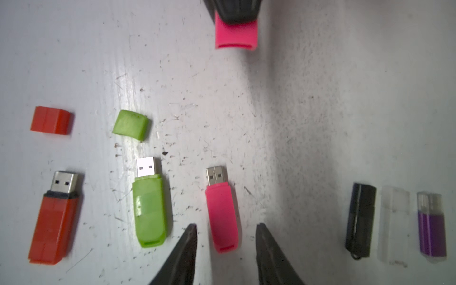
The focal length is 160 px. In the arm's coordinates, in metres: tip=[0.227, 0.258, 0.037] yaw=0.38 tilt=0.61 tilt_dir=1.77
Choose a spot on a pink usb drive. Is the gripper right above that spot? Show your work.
Pink usb drive: pixel (222, 214)
Spot straight below the gripper: (224, 222)
Error right in the image ≈ -0.001 m
Error up in the image ≈ 0.005 m
Image right, in the arm's axes = (cos(yaw), sin(yaw)) = (cos(0.38), sin(0.38)) = (0.929, 0.371)
Image up, in the arm's axes = (-sin(yaw), cos(yaw)) = (-0.371, 0.929)
Move = error right * image right + error up * image up = -0.001 * (0.929, 0.371) + 0.005 * (-0.371, 0.929) = (-0.003, 0.004) m
Target = tip + move = (0.227, 0.258) + (-0.003, 0.004) = (0.224, 0.262) m
Distance to move = sqrt((-0.003)^2 + 0.004^2) = 0.005 m
Lined up (within 0.02 m)? 0.005 < 0.02, so yes
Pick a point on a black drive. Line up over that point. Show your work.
Black drive: pixel (359, 217)
Spot straight below the gripper: (224, 222)
Error right in the image ≈ 0.107 m
Error up in the image ≈ 0.000 m
Image right, in the arm's axes = (cos(yaw), sin(yaw)) = (cos(0.38), sin(0.38)) = (0.929, 0.371)
Image up, in the arm's axes = (-sin(yaw), cos(yaw)) = (-0.371, 0.929)
Move = error right * image right + error up * image up = 0.107 * (0.929, 0.371) + 0.000 * (-0.371, 0.929) = (0.099, 0.040) m
Target = tip + move = (0.227, 0.258) + (0.099, 0.040) = (0.326, 0.298) m
Distance to move = sqrt(0.099^2 + 0.040^2) = 0.107 m
Already lined up (within 0.02 m)? 0.107 >= 0.02, so no
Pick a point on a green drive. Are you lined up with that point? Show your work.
Green drive: pixel (149, 212)
Spot straight below the gripper: (224, 222)
Error right in the image ≈ -0.050 m
Error up in the image ≈ 0.007 m
Image right, in the arm's axes = (cos(yaw), sin(yaw)) = (cos(0.38), sin(0.38)) = (0.929, 0.371)
Image up, in the arm's axes = (-sin(yaw), cos(yaw)) = (-0.371, 0.929)
Move = error right * image right + error up * image up = -0.050 * (0.929, 0.371) + 0.007 * (-0.371, 0.929) = (-0.049, -0.012) m
Target = tip + move = (0.227, 0.258) + (-0.049, -0.012) = (0.178, 0.246) m
Distance to move = sqrt((-0.049)^2 + (-0.012)^2) = 0.050 m
Lined up (within 0.02 m)? 0.050 >= 0.02, so no
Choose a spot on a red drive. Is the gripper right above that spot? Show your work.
Red drive: pixel (55, 222)
Spot straight below the gripper: (224, 222)
Error right in the image ≈ -0.107 m
Error up in the image ≈ 0.002 m
Image right, in the arm's axes = (cos(yaw), sin(yaw)) = (cos(0.38), sin(0.38)) = (0.929, 0.371)
Image up, in the arm's axes = (-sin(yaw), cos(yaw)) = (-0.371, 0.929)
Move = error right * image right + error up * image up = -0.107 * (0.929, 0.371) + 0.002 * (-0.371, 0.929) = (-0.100, -0.038) m
Target = tip + move = (0.227, 0.258) + (-0.100, -0.038) = (0.127, 0.220) m
Distance to move = sqrt((-0.100)^2 + (-0.038)^2) = 0.107 m
Lined up (within 0.02 m)? 0.107 >= 0.02, so no
